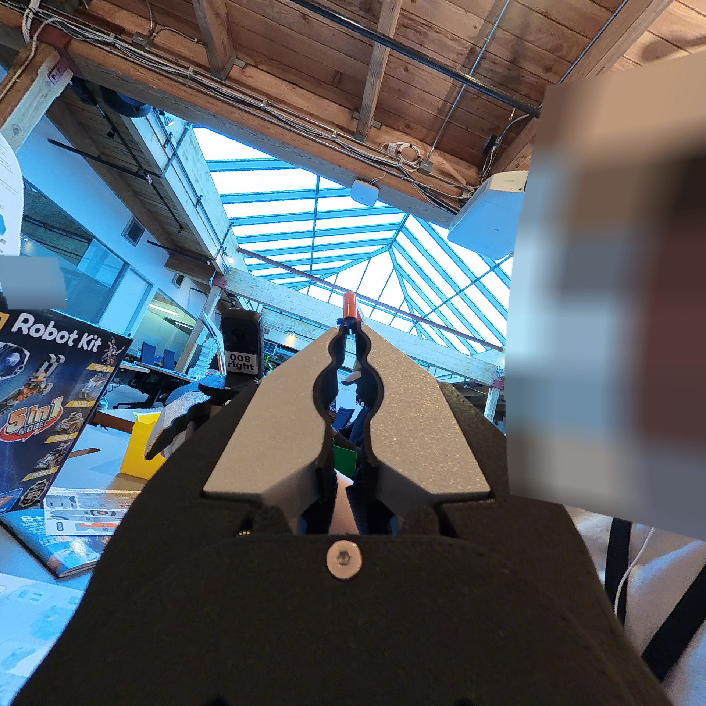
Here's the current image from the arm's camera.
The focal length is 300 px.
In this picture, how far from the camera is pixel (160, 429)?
230 mm
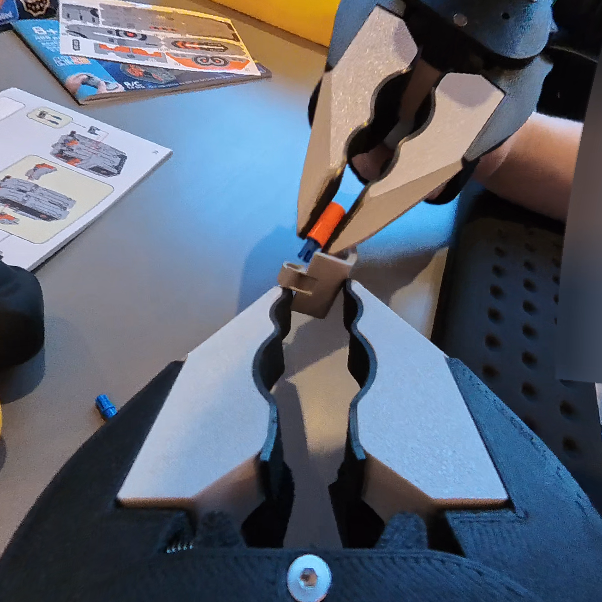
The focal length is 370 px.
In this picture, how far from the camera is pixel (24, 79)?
308 mm
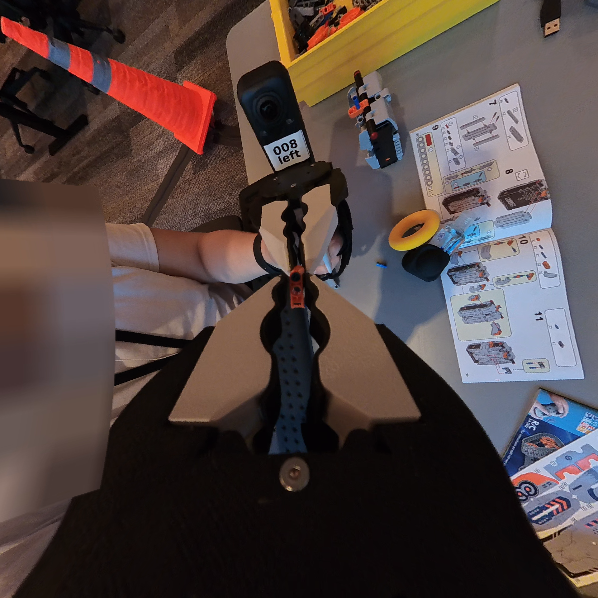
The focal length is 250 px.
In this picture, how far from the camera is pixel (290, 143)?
240 mm
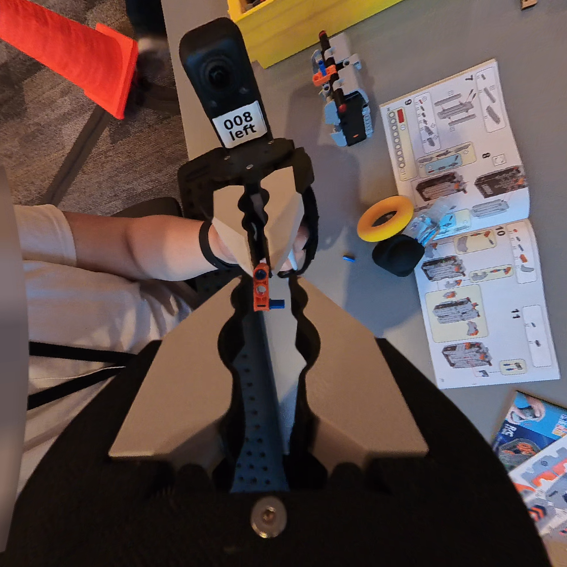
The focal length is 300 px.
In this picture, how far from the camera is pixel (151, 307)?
466 mm
